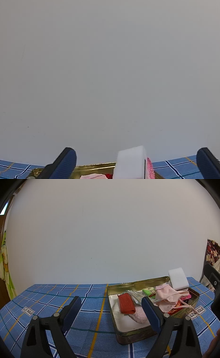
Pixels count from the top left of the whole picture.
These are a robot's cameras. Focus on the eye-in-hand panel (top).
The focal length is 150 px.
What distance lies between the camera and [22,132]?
42.0 centimetres

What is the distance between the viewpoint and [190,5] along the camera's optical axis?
0.450 meters

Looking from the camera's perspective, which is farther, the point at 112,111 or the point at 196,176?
the point at 112,111

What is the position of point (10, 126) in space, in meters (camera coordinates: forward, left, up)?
(0.422, 0.365, -0.114)

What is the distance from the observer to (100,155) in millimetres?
414

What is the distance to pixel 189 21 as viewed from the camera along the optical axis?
445mm

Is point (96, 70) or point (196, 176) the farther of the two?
point (96, 70)

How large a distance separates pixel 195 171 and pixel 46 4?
2.414 ft

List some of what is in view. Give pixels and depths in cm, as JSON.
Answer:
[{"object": "white sponge block", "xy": [130, 168], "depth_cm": 23.8}]

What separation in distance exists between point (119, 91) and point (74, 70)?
0.499 ft

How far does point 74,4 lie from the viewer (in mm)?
443

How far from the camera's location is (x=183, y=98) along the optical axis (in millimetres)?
428

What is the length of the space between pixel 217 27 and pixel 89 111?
605mm

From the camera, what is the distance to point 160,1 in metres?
0.447

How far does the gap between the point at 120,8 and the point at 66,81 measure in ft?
0.967

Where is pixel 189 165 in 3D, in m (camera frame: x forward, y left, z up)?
(0.339, -0.231, -0.224)

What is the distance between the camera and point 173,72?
1.420ft
